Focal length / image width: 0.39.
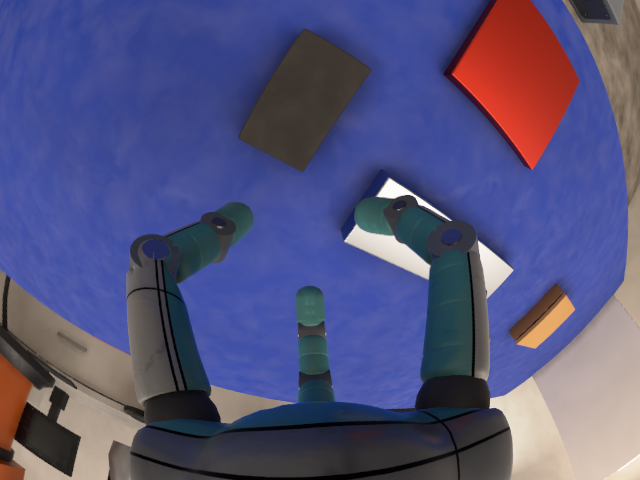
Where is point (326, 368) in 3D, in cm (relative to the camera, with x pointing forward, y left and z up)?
(12.7, -0.4, -7.2)

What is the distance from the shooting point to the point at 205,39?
5.61 inches

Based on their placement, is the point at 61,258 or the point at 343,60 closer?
the point at 343,60

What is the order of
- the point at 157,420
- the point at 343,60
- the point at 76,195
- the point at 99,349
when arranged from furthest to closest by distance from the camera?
the point at 99,349 > the point at 76,195 > the point at 343,60 > the point at 157,420

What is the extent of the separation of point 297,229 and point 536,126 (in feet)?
0.965

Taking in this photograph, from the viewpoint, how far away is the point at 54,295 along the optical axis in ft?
0.936

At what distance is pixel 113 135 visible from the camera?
17.2 cm

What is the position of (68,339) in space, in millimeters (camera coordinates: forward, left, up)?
(995, 1765, -698)

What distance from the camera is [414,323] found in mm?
360

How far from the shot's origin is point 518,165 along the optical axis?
22.2 cm

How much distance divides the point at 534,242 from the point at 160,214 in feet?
1.697

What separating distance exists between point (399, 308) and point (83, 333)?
2.077 metres

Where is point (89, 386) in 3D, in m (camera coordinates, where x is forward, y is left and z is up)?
(0.906, 1.498, -0.952)

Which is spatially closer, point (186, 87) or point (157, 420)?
point (157, 420)

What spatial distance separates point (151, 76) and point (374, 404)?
2.596 feet

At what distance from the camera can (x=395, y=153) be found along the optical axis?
0.213m

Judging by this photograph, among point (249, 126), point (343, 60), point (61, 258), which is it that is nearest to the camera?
point (343, 60)

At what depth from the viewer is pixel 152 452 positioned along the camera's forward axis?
0.97 inches

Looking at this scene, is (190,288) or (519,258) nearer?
(190,288)

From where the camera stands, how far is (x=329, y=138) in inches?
7.98

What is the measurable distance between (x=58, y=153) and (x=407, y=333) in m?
0.565

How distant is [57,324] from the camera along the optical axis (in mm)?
1003

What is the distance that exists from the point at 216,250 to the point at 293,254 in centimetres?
17.7
